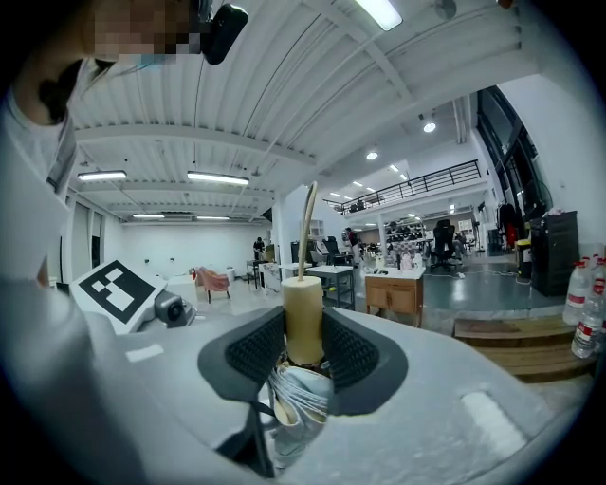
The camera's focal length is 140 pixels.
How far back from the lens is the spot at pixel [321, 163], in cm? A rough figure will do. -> 236 centimetres
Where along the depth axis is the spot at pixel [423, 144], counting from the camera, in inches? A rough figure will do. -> 150 inches
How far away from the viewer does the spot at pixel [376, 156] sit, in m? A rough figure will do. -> 4.94 metres
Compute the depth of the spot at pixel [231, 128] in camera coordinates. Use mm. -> 1564 millimetres
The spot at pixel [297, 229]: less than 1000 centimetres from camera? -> yes
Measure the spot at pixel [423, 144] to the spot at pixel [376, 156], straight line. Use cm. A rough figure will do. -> 194 centimetres
